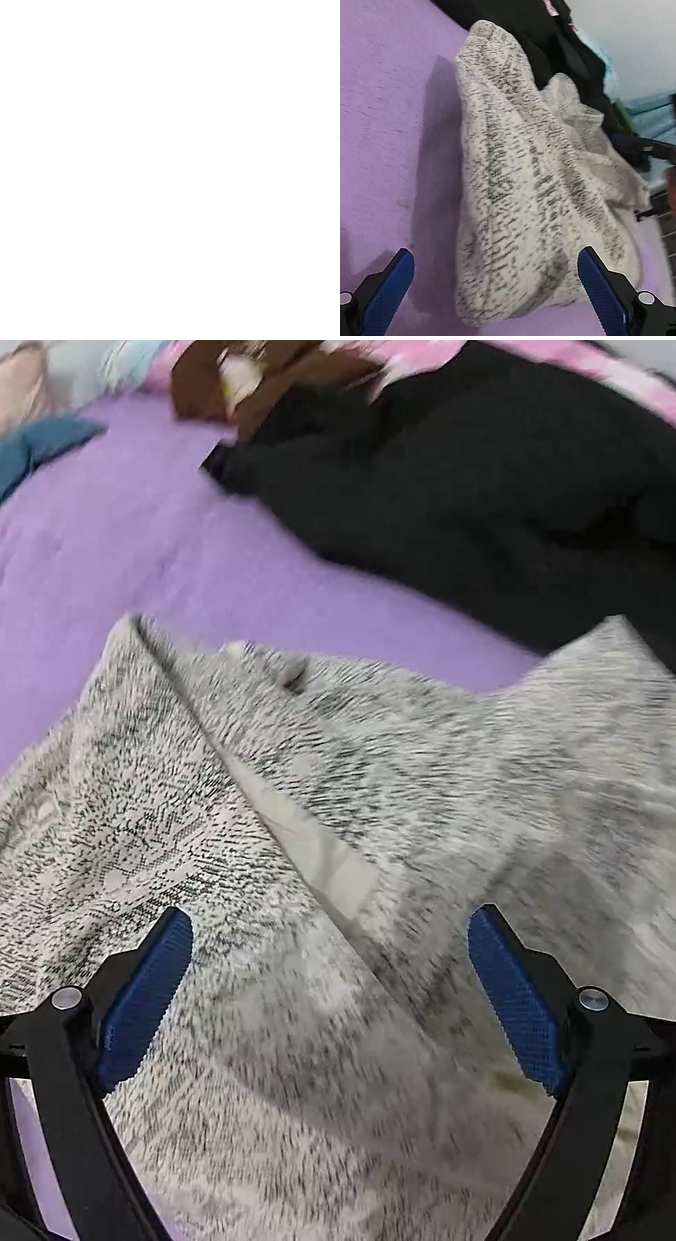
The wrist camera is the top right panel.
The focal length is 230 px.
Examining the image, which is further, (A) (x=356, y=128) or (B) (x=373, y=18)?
(B) (x=373, y=18)

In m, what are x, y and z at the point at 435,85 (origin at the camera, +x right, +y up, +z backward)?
(-0.076, 0.090, -0.235)

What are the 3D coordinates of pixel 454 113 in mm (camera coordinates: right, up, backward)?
(-54, 57, -234)

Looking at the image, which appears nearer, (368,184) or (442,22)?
(368,184)

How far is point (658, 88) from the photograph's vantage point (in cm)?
130.4

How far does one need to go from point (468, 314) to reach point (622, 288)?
77 mm

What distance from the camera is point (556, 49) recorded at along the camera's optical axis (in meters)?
0.548

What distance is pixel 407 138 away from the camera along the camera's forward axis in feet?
0.577

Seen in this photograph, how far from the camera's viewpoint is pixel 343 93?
0.474ft

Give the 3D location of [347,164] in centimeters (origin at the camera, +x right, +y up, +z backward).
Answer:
(-10.4, 0.5, -12.9)

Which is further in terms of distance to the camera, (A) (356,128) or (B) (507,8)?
(B) (507,8)

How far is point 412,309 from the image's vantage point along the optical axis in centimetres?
11.2

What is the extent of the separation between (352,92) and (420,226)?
12.2cm

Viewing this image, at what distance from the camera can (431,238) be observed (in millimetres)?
150

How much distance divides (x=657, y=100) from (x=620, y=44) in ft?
1.604

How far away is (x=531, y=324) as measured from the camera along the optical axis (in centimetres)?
17.7

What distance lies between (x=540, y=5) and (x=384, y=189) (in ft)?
1.815

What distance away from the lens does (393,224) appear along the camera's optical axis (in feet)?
0.437

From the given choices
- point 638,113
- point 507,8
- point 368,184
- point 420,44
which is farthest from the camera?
point 638,113

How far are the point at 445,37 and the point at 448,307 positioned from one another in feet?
1.099

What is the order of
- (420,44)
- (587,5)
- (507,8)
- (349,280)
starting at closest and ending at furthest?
(349,280) → (420,44) → (507,8) → (587,5)

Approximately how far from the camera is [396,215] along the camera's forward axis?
139 mm
